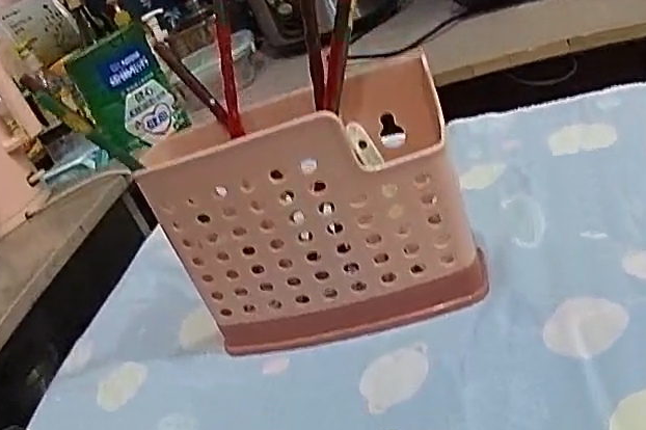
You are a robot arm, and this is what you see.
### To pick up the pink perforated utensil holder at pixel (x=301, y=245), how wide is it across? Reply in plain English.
Roughly 0.179 meters.

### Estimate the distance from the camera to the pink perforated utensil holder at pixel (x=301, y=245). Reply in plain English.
Somewhere near 0.380 meters.

